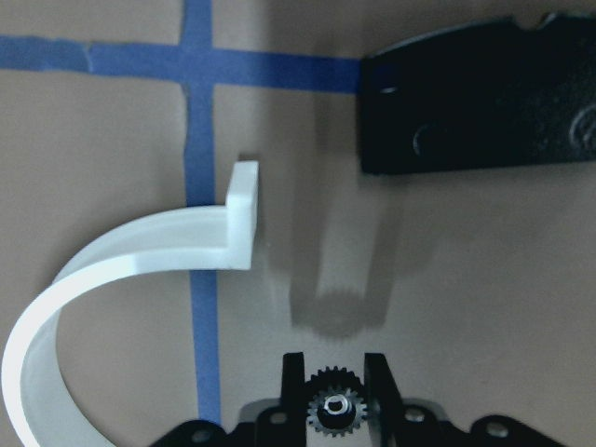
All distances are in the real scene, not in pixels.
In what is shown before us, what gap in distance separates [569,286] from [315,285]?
0.095 metres

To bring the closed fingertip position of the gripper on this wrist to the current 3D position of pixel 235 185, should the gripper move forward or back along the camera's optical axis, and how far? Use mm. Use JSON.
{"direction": "back", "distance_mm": 38}

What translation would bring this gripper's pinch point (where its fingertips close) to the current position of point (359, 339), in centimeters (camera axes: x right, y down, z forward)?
(1.2, -1.1, 1.4)

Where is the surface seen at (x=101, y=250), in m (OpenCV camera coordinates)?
(-0.065, 0.008, 0.141)

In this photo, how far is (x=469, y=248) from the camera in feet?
0.507

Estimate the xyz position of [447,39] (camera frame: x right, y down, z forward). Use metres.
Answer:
(0.039, -0.049, 0.114)

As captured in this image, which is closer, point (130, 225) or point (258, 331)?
point (130, 225)

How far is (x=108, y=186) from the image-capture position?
145mm

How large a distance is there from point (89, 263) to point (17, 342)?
4.5 cm

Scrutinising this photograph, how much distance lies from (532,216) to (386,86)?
0.072 metres

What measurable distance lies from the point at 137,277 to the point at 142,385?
5.7cm

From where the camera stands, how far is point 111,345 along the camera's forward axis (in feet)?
0.582

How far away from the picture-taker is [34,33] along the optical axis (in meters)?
0.123

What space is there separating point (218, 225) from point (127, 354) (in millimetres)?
83

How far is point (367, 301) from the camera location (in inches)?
6.51

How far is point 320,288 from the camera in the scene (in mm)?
163

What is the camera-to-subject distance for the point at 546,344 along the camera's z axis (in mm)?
174

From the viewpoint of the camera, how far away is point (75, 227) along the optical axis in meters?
0.152

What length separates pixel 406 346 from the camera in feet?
0.577

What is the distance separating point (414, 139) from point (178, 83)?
72 millimetres

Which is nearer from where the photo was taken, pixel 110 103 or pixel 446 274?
pixel 110 103

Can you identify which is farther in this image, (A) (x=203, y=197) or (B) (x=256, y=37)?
(A) (x=203, y=197)

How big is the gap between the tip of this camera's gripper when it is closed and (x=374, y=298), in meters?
0.034

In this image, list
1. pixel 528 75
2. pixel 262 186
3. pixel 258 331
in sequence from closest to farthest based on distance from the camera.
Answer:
pixel 528 75
pixel 262 186
pixel 258 331

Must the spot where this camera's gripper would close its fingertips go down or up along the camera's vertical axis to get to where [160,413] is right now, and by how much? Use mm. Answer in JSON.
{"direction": "down", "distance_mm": 28}

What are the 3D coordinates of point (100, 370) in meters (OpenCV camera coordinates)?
(-0.085, 0.062, 0.184)

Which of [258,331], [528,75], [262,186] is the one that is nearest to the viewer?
[528,75]
